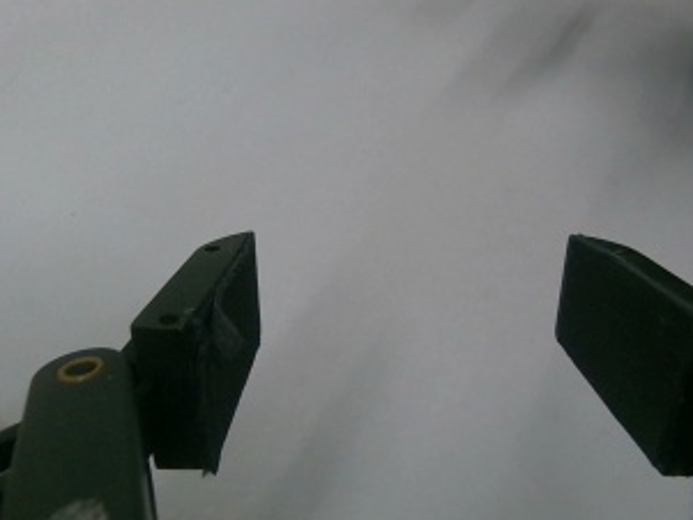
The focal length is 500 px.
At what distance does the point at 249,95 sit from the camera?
25.4 centimetres

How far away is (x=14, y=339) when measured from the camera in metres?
0.169

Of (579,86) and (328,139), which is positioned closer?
(328,139)

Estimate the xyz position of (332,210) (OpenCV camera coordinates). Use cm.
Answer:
(-0.6, -2.2, 21.9)

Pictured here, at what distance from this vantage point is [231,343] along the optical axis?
0.086 m

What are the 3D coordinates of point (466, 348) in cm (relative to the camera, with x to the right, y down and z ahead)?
(4.6, 3.4, 18.9)

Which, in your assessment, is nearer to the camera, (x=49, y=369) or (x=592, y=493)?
(x=49, y=369)

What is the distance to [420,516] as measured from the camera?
0.154 meters

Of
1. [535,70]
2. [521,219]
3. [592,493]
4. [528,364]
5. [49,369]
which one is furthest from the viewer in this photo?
[535,70]

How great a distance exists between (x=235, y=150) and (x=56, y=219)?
79 millimetres

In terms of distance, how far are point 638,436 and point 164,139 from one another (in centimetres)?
21.5

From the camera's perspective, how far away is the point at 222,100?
0.250 m

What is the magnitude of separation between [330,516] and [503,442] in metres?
0.064

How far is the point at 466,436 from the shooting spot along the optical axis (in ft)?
0.559

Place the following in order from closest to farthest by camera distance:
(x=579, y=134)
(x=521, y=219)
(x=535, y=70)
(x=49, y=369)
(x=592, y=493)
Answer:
(x=49, y=369) → (x=592, y=493) → (x=521, y=219) → (x=579, y=134) → (x=535, y=70)

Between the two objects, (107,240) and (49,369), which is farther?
(107,240)

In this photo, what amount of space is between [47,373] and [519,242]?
7.69 inches

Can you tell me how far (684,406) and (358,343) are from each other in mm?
122

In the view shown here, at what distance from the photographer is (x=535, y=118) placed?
0.901ft

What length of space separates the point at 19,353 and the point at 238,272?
0.119 m

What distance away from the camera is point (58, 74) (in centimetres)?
24.4

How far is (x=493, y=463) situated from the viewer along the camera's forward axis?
16.6cm

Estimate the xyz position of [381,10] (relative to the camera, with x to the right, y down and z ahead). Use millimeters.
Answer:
(22, -158, 315)
